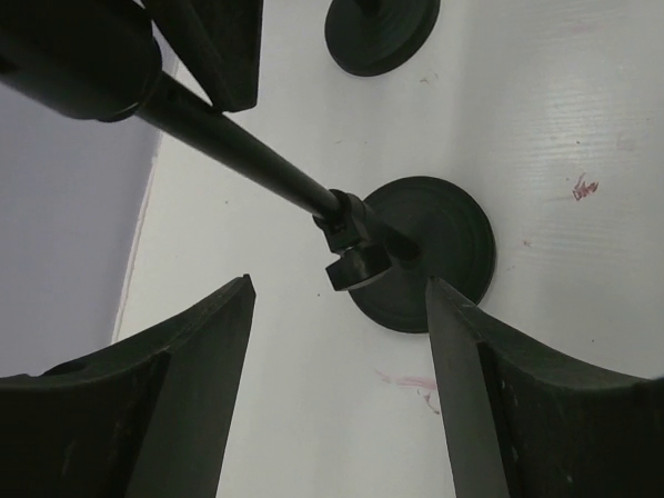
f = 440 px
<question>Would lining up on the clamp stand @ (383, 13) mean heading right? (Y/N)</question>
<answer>Y</answer>
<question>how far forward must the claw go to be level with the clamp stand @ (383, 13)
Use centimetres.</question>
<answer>around 30.6 centimetres</answer>
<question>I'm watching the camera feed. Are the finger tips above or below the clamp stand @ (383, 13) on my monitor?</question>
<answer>below</answer>
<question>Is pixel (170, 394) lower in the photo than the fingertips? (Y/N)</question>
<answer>Y</answer>
